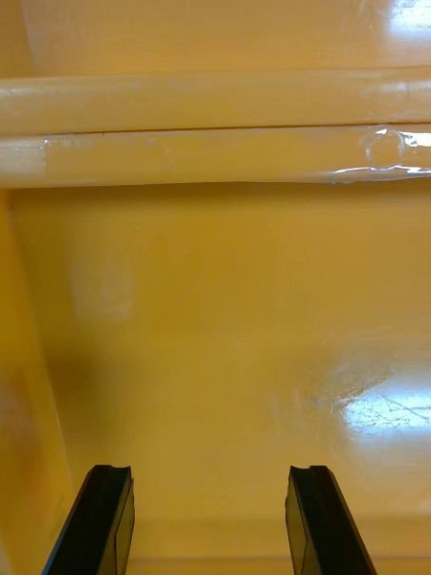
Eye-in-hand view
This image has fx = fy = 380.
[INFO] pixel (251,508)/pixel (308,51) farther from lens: pixel (251,508)
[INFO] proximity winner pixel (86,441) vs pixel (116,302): pixel (116,302)
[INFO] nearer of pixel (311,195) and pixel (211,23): pixel (211,23)
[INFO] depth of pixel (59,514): 23.2 cm
